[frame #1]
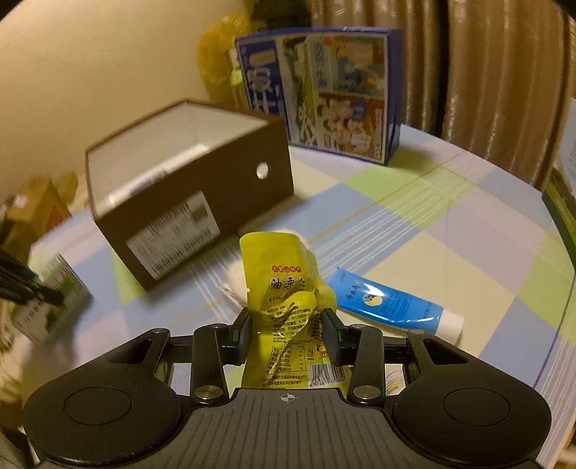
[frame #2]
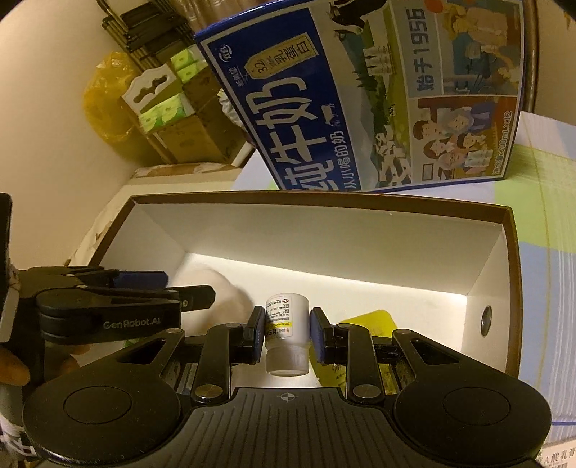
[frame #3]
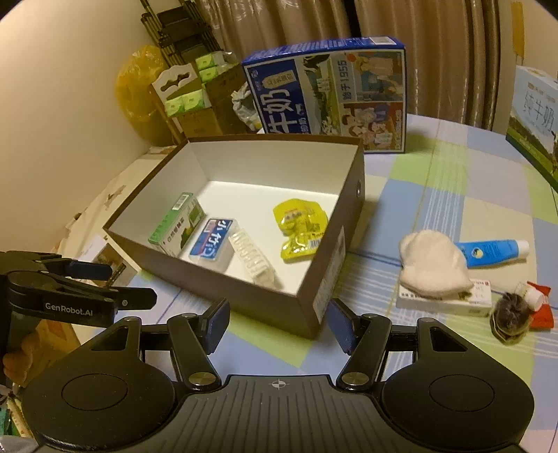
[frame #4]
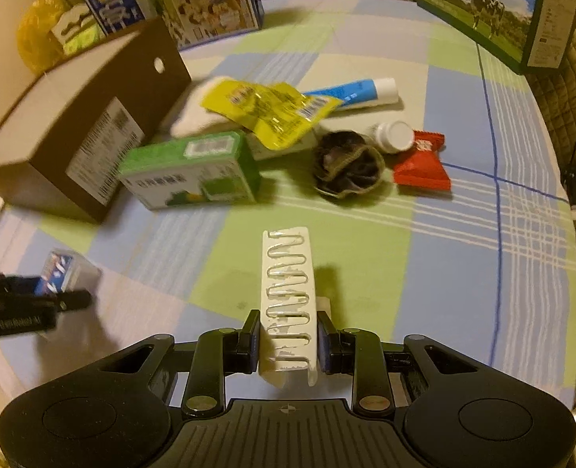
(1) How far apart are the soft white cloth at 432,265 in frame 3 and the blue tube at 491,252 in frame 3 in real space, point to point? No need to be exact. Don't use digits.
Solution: Five inches.
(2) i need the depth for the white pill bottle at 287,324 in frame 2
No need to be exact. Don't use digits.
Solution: Five inches.
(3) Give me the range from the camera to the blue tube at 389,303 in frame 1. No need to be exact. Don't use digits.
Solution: Nine inches.
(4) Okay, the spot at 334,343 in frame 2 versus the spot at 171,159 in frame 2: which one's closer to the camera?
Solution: The spot at 334,343 in frame 2.
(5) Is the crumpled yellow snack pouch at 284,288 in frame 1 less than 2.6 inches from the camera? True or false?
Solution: False.
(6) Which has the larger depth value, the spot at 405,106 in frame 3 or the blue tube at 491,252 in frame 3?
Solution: The spot at 405,106 in frame 3.
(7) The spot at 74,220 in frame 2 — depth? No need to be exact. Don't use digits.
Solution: Forty-five inches.
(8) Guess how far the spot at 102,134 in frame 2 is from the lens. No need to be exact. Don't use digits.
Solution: Forty-three inches.
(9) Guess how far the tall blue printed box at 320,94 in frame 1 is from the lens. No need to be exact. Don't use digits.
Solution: Fifteen inches.
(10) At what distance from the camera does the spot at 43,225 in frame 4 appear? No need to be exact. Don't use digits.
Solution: Twelve inches.
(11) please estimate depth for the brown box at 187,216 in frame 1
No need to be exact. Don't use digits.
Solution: Eleven inches.
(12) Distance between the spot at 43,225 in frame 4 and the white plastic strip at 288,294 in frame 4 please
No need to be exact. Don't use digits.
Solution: Fifteen inches.
